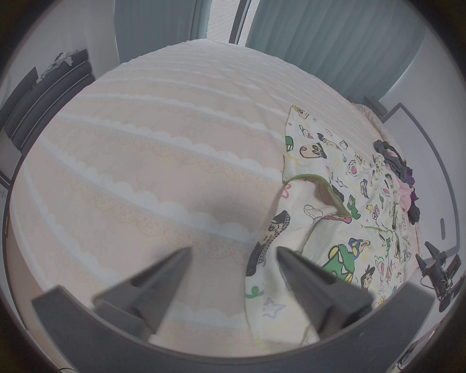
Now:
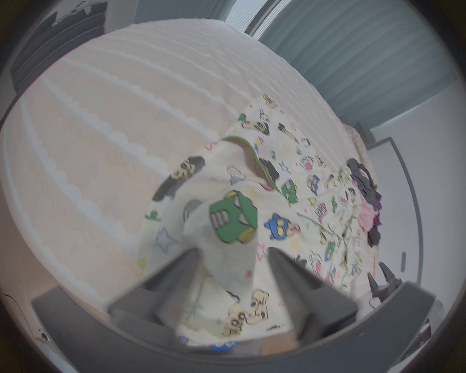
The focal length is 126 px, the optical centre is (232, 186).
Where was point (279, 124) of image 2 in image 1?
[318, 135]
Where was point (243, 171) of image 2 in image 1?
[315, 204]
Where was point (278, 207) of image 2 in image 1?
[353, 231]
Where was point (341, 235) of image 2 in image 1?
[392, 228]
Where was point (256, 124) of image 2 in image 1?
[313, 149]
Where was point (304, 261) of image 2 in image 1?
[373, 268]
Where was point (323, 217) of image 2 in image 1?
[378, 218]
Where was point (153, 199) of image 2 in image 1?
[248, 274]
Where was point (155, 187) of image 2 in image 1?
[244, 260]
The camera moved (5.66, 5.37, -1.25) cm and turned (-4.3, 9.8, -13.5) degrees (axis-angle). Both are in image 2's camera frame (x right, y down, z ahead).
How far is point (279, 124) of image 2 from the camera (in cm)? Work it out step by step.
In image 1: (318, 135)
Lens distortion: too large to triangulate
Depth ≈ 25.1 cm
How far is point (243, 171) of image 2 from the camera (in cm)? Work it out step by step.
In image 1: (315, 204)
Lens distortion: too large to triangulate
Depth ≈ 17.1 cm
